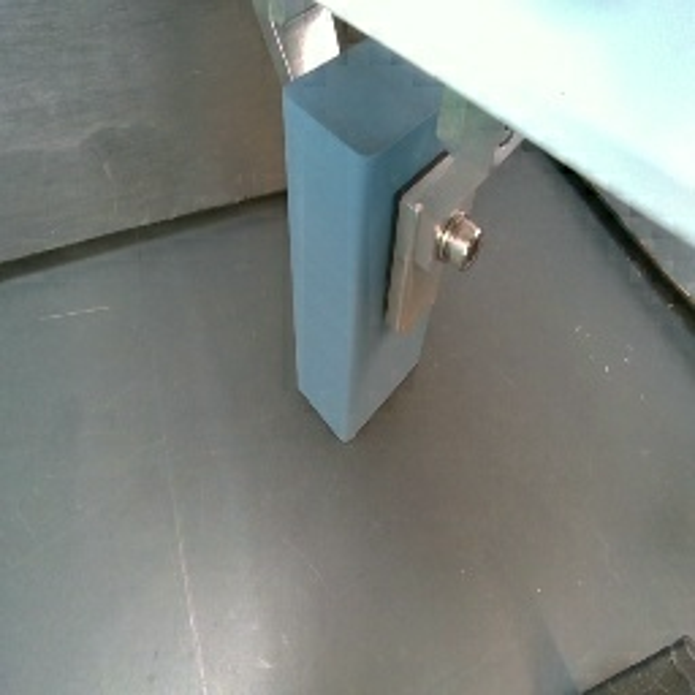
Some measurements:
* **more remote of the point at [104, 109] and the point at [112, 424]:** The point at [104, 109]
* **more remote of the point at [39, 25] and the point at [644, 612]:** The point at [39, 25]
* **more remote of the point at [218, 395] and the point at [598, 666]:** The point at [218, 395]
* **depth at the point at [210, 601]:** 14.5 cm
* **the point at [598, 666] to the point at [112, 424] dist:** 19.2 cm
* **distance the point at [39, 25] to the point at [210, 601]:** 20.1 cm
